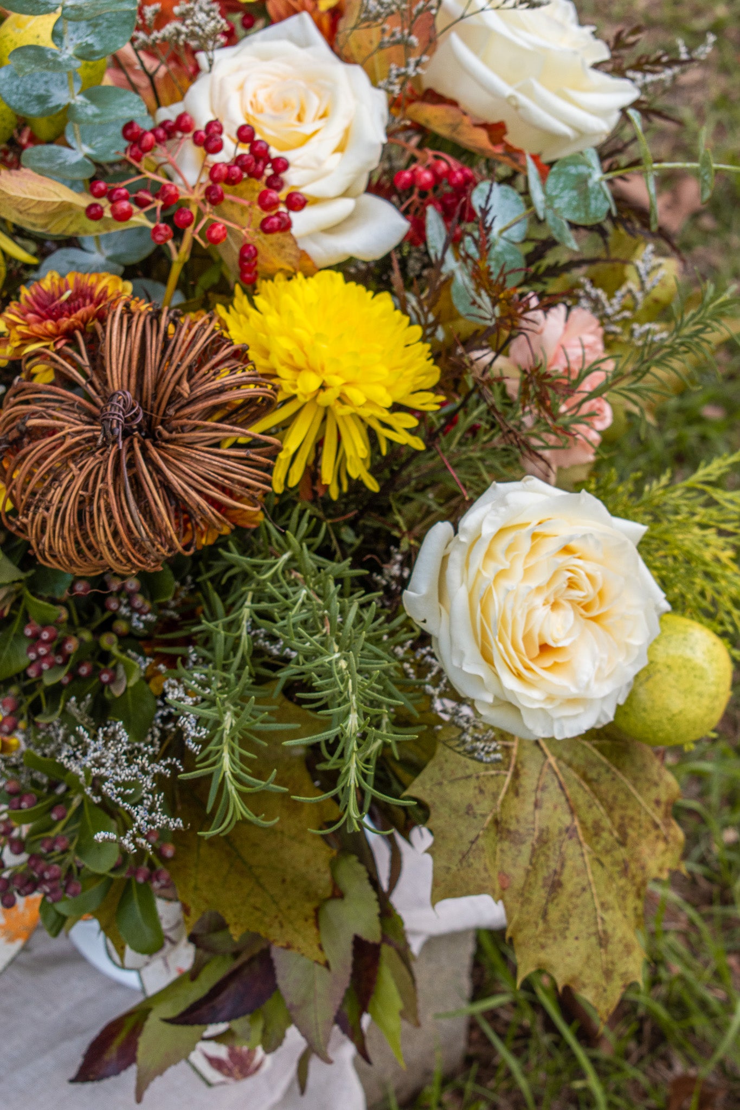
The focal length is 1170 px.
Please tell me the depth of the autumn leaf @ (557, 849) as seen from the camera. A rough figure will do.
I'd say 18 inches.
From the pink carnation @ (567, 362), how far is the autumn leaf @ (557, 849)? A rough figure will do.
Straight line: 8 inches.
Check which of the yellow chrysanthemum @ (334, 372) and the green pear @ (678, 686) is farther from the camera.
Probably the green pear.
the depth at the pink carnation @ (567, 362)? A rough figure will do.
I'd estimate 17 inches.
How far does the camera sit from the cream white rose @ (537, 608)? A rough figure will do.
The camera is 15 inches from the cream white rose @ (537, 608).
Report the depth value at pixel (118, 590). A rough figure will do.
Close to 16 inches.
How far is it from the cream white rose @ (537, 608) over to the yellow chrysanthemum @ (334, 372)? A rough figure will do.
Around 4 inches.
